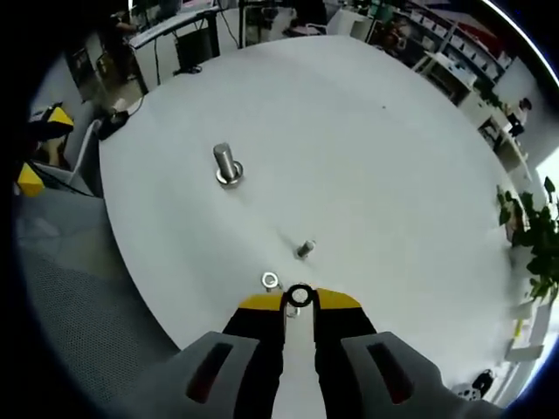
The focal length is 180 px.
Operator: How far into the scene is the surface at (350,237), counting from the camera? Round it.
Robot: 23 cm.
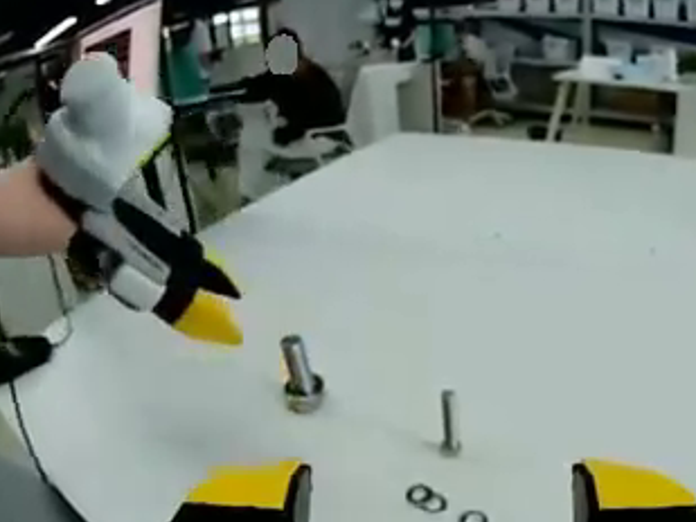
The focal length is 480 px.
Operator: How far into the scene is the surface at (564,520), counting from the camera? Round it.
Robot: 25 cm.
